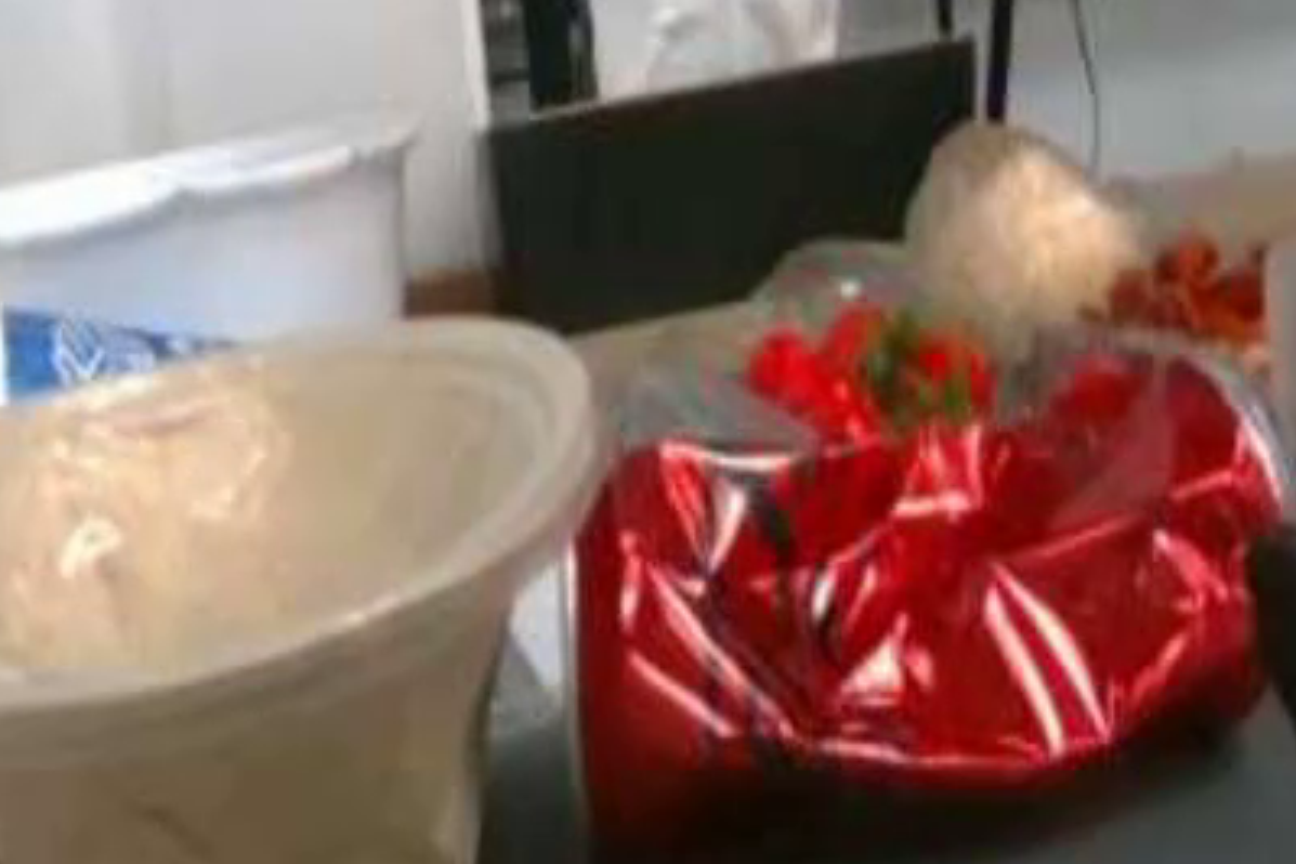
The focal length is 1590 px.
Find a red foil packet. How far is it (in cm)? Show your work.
Pixel: (943, 609)
Edge pixels: (893, 440), (964, 794)
Size in pixels = sqrt((964 - 893)^2 + (794 - 440)^2) = 361 px
Real size ≈ 6.1 cm
Distance = focal length * real size / size in pixels = 1590 * 6.1 / 361 = 26.9 cm
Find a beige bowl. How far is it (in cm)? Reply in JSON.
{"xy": [209, 592], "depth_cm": 35.1}
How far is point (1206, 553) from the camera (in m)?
0.271
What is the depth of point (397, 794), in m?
0.239
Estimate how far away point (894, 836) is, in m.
0.276
